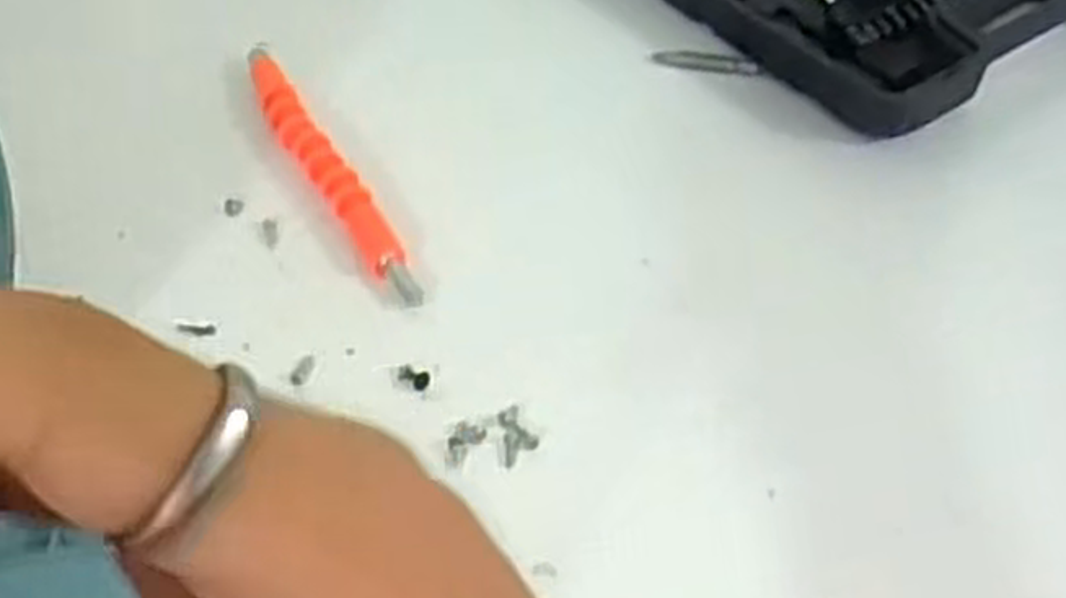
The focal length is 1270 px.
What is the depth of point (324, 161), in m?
0.509
